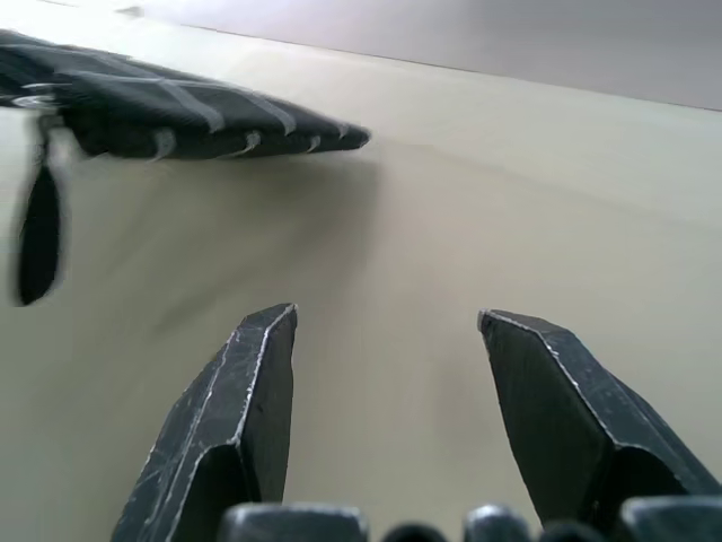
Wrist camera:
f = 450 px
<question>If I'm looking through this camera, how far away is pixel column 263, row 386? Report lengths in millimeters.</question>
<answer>about 66mm</answer>
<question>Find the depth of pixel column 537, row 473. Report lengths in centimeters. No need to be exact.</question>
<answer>about 7cm</answer>
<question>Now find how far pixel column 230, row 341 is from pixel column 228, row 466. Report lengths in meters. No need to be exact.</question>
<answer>about 0.02m</answer>
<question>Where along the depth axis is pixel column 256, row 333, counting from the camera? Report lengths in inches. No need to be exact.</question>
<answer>about 3in</answer>
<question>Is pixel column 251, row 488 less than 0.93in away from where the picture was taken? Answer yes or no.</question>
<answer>no</answer>
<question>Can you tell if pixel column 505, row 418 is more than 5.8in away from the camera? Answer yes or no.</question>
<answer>no</answer>
